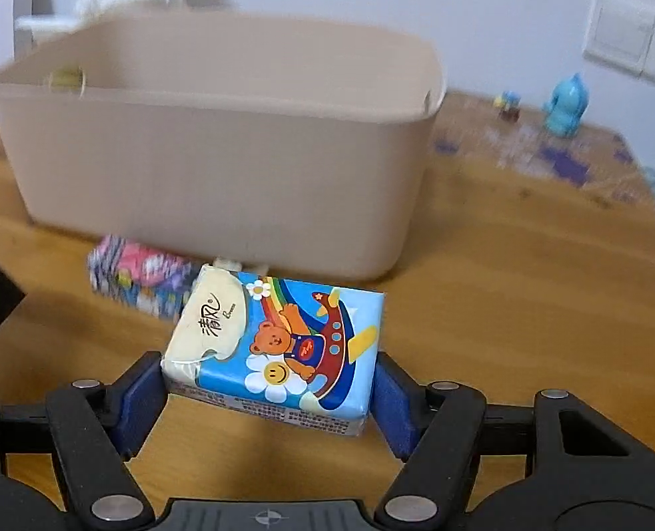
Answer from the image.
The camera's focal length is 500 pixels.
Work out whether the blue figurine at (568,108) or the colourful tissue pack at (278,348) is the more distant one.
Answer:
the blue figurine
How much distance lies between the blue figurine at (568,108) and the colourful tissue pack at (278,348), point to point, in inches?
Answer:
20.8in
Let me know the depth of the spot at pixel (367,120). Measure in inches.
Answer:
9.0in
Find the distance between the spot at pixel (392,381) and the camera. Measure in inches.
Answer:
4.7in
How far is the spot at pixel (255,472) from the spot at pixel (283,20), in inches?
Answer:
13.7in
how far away is the spot at pixel (415,35) from the camera in this shot
Measure in inches.
Answer:
14.4in
Estimate how far from the lens the spot at pixel (283,20) is. Measure in inches.
Answer:
15.2in
At what distance from the camera does the spot at pixel (649,15) appear, in inches?
Answer:
18.7in
